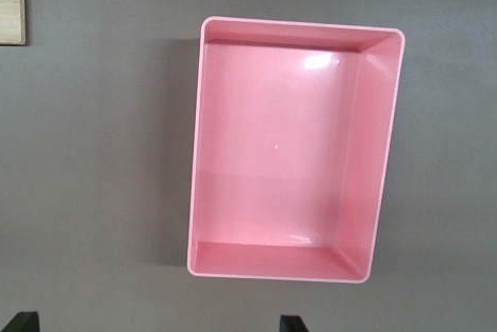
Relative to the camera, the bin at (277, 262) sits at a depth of 22.3 inches.
